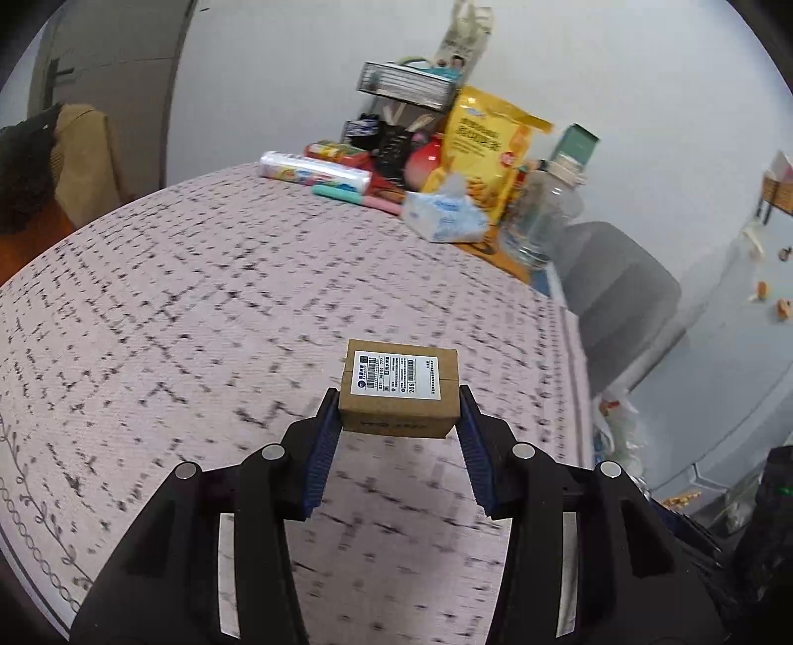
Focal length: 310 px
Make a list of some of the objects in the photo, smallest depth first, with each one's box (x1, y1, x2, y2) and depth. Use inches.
1. white tissue pack: [401, 173, 490, 243], 17.6 in
2. clear plastic bottle: [498, 162, 583, 268], 20.5 in
3. yellow snack bag: [422, 86, 553, 223], 21.4 in
4. gray plastic chair: [554, 222, 681, 396], 25.5 in
5. white plastic bag: [592, 390, 649, 479], 29.2 in

